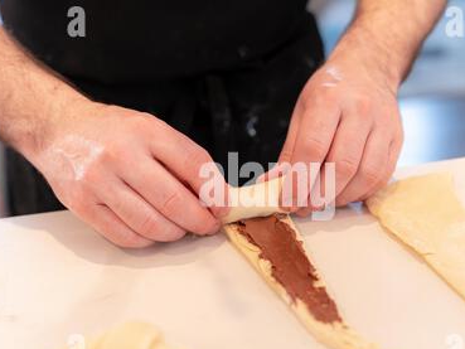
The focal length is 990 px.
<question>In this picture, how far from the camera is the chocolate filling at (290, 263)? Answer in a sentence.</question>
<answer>The camera sees the chocolate filling at (290, 263) at a depth of 59.8 cm.</answer>
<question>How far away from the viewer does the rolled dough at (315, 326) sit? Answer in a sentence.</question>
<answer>Measured from the camera, the rolled dough at (315, 326) is 55.3 cm away.</answer>
